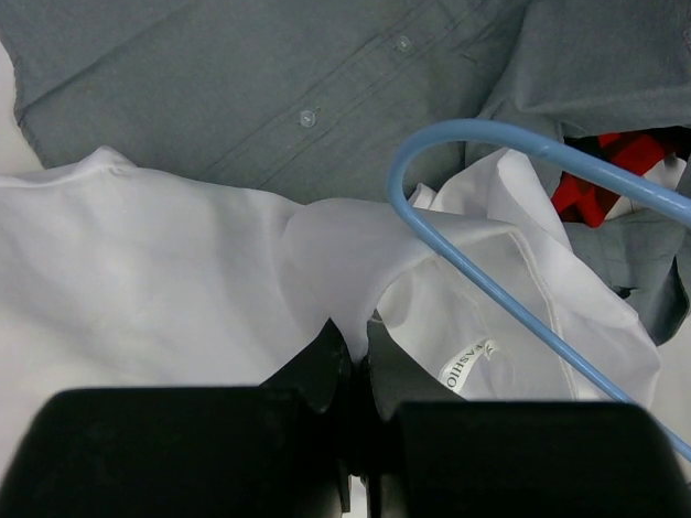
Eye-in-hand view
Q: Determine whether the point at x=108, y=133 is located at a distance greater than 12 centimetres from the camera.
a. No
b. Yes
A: b
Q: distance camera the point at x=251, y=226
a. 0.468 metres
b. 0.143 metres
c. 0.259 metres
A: c
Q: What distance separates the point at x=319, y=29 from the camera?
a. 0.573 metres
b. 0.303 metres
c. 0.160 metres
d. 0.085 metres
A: b
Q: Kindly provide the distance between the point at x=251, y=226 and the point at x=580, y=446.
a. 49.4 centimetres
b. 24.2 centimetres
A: b
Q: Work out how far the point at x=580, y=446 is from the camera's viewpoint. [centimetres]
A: 3.1 centimetres
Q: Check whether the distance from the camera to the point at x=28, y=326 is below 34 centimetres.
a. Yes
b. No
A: a
